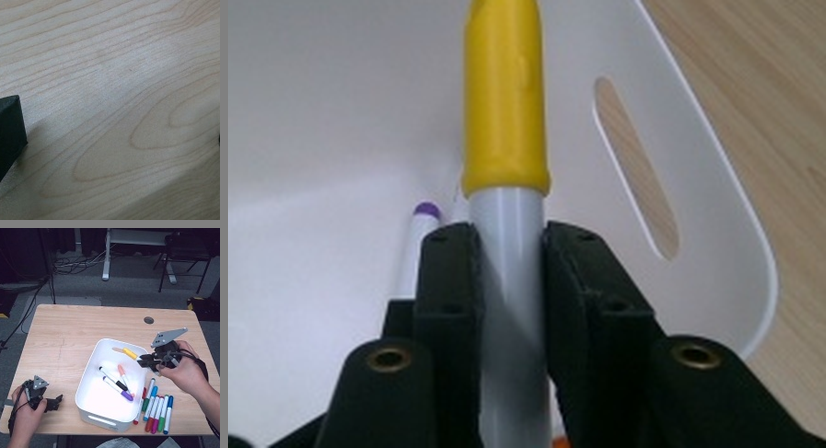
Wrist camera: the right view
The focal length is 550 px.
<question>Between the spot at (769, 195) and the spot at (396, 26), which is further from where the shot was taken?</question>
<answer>spot at (769, 195)</answer>
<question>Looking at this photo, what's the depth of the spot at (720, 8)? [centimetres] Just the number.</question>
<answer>41.3</answer>
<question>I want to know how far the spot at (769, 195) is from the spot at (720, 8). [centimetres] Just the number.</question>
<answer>15.1</answer>
